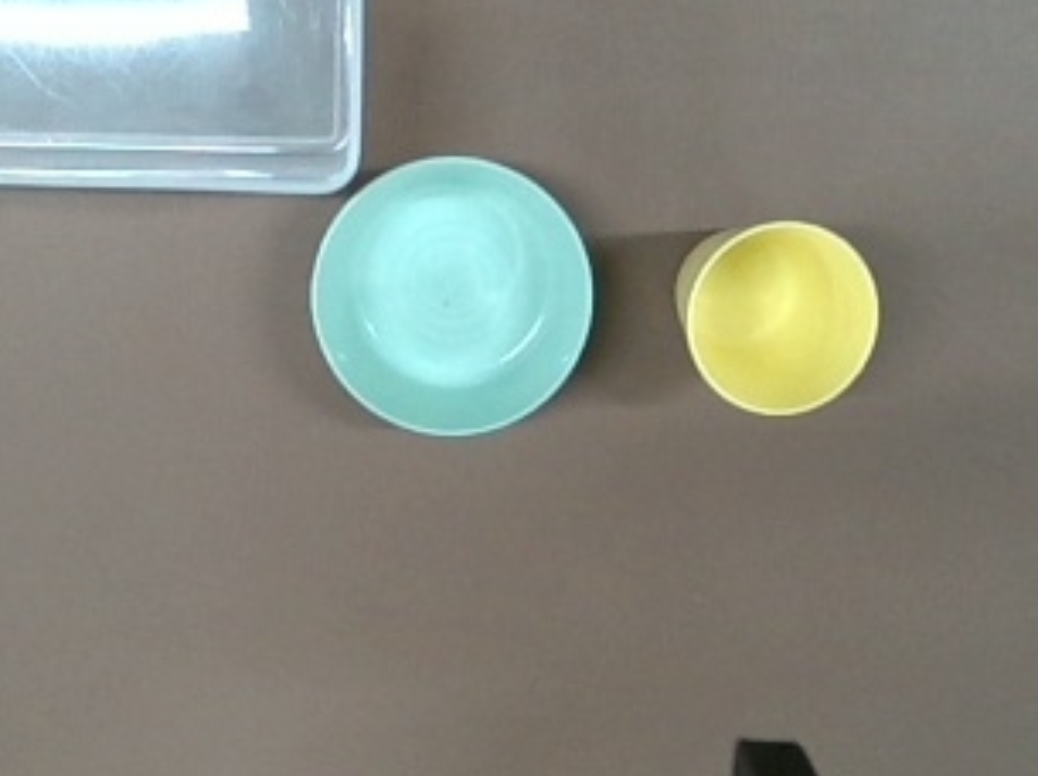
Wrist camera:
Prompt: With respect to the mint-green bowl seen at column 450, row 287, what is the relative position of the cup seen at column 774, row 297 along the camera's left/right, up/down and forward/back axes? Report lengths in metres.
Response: 0.147 m right, 0.005 m down, 0.005 m back.

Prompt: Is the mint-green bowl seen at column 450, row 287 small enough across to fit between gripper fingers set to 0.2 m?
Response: Yes.

